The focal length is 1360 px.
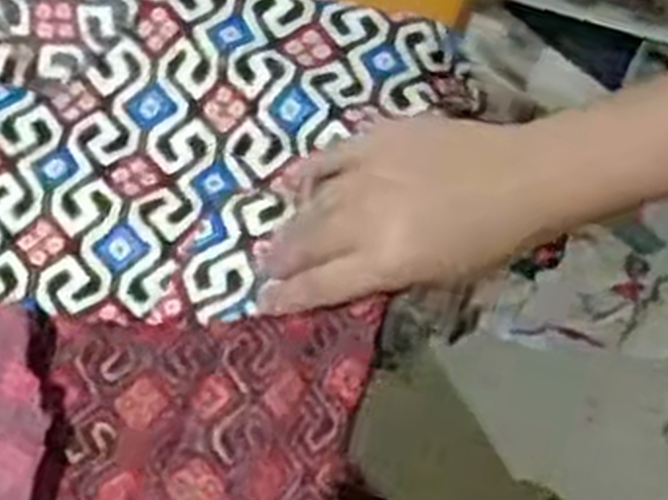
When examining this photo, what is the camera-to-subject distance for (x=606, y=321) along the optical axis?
52.77 inches

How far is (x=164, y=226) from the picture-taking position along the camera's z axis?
0.662 meters

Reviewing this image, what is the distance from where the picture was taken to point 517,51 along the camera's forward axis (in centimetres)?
140.4

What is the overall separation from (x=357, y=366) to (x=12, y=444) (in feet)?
0.513

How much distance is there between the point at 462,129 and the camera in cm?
55.9

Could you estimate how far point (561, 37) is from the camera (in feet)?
4.583

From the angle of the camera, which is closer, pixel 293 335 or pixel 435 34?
pixel 293 335

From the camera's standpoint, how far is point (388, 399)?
1328mm

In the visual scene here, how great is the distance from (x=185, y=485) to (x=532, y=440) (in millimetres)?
777

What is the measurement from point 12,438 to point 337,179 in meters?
0.180

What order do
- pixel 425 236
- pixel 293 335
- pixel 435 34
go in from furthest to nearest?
1. pixel 435 34
2. pixel 293 335
3. pixel 425 236

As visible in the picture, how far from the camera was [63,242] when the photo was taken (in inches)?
26.22

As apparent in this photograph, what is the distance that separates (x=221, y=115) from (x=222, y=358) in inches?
5.17

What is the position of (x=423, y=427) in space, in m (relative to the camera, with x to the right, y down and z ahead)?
(0.088, 0.172, 1.325)

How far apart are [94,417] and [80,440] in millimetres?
12

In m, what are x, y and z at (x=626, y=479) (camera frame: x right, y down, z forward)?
(0.281, 0.221, 1.295)

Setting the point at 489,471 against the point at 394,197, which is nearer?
the point at 394,197

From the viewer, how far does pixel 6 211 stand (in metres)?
0.676

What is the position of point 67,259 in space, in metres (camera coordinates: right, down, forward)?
(-0.125, 0.004, 0.661)

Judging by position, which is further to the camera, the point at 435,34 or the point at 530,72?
the point at 530,72

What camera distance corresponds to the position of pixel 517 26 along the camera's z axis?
4.559ft

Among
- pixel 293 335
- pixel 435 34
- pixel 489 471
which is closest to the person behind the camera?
pixel 293 335
